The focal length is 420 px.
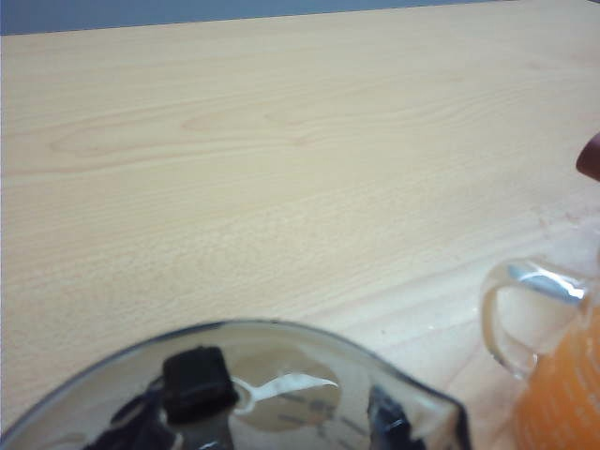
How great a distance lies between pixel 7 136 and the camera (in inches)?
8.48

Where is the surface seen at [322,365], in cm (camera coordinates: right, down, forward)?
(0.4, 4.2, 13.0)

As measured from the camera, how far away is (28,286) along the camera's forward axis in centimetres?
14.5

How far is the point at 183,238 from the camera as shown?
170mm

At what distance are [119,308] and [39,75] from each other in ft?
0.696

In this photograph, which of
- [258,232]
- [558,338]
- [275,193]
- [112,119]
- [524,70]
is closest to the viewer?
[558,338]

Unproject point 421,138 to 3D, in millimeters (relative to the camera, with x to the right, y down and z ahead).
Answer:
(67, -52, 253)

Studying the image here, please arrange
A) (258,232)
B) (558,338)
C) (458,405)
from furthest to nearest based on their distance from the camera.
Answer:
(258,232) → (558,338) → (458,405)

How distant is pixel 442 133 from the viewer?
0.852 feet

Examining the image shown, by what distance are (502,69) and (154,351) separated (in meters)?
0.353

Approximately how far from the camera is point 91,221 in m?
0.173

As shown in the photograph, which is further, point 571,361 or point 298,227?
point 298,227

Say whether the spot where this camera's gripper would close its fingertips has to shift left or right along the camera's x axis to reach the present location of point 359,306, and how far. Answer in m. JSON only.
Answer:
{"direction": "right", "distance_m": 0.028}

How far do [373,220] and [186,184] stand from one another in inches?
3.46

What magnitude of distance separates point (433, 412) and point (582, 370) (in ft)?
0.142

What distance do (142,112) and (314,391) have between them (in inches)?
7.68

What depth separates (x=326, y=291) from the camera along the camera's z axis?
0.509 ft

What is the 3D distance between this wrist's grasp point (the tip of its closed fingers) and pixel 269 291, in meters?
0.060

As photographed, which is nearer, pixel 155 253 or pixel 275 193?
pixel 155 253

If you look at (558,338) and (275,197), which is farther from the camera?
(275,197)

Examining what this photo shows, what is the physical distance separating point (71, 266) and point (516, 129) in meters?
0.259

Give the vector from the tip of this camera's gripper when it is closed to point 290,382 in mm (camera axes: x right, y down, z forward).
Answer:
(4, 8, 29)

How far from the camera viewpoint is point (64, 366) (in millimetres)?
124

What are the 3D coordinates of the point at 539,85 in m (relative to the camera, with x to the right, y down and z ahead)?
(0.182, -0.110, 0.336)

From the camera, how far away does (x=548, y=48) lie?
0.420m

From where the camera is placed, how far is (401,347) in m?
0.139
